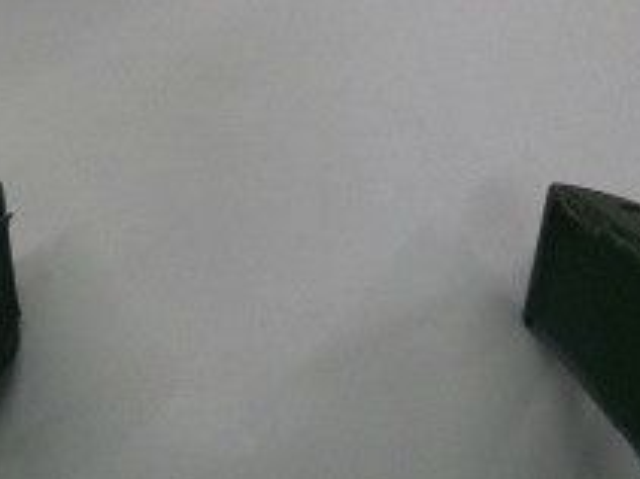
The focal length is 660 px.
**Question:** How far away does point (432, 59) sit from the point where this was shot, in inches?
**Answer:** about 5.1 inches

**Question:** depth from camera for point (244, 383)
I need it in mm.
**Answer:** about 99 millimetres

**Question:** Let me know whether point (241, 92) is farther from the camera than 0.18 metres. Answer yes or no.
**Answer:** no

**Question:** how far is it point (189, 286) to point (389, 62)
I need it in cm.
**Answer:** about 5.9 centimetres

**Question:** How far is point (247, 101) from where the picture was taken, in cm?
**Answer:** about 12.0 centimetres

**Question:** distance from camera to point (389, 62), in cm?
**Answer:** about 12.8 centimetres

